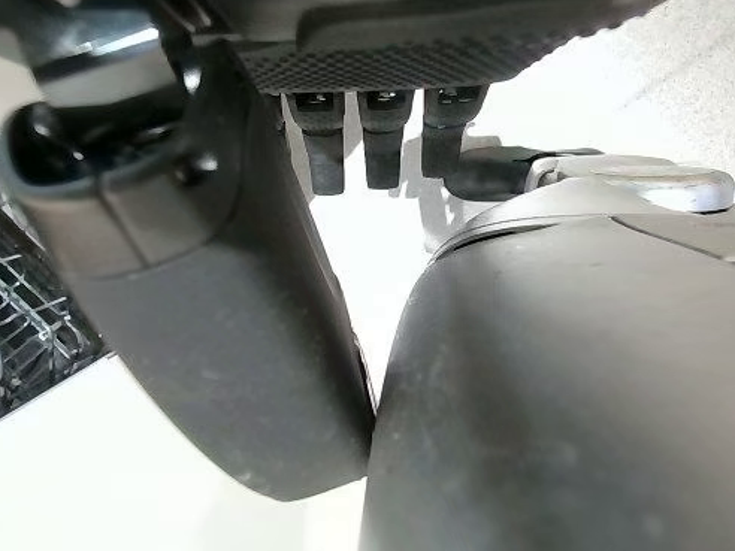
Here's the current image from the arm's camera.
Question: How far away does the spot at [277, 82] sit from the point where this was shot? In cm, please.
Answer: 7.3

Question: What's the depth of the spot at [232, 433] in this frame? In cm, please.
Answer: 6.3

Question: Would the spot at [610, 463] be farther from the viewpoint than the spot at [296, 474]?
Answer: no

